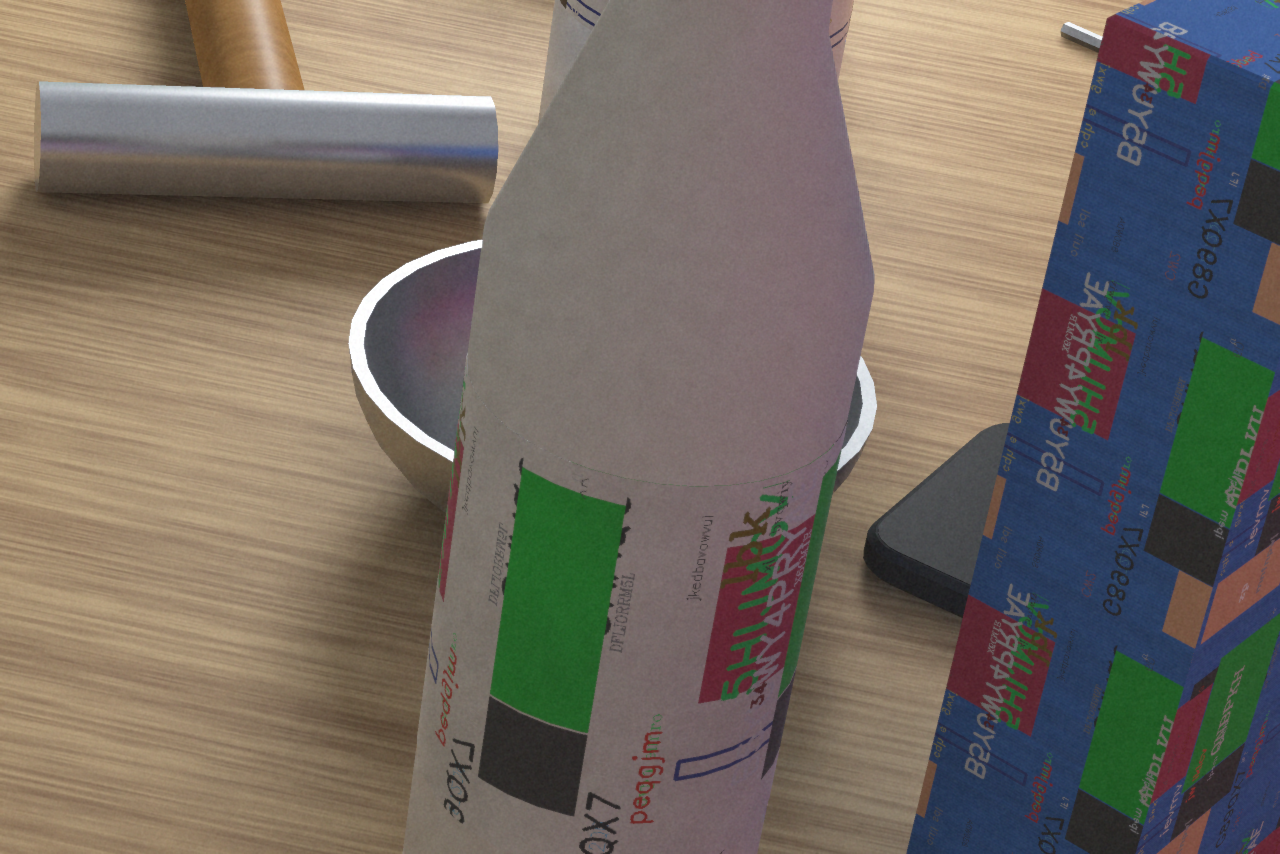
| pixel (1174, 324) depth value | 476 millimetres. |
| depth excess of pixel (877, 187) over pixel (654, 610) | 342 millimetres. |
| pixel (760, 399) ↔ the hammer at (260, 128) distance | 315 millimetres. |
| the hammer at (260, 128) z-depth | 737 millimetres. |
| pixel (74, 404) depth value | 663 millimetres. |
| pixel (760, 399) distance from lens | 449 millimetres. |
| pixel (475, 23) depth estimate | 859 millimetres. |
